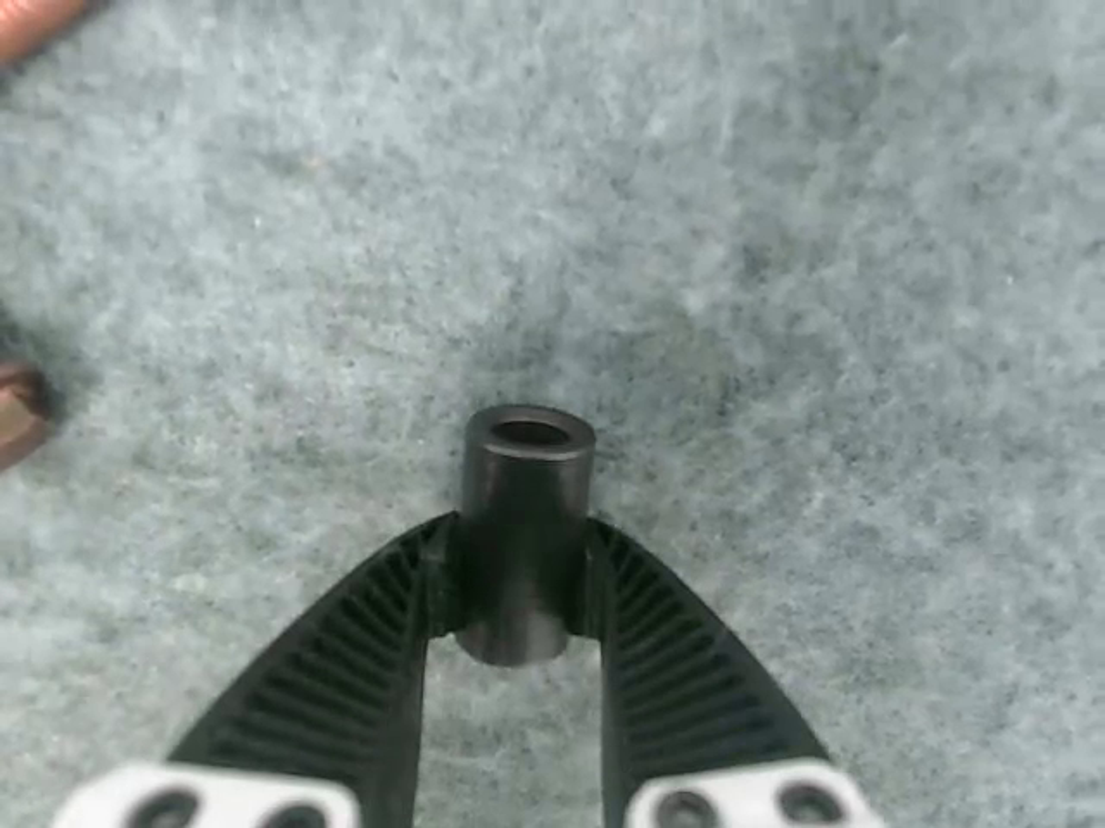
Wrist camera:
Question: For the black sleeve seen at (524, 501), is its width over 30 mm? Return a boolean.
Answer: False

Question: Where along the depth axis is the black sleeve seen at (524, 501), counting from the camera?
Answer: 10.8 cm

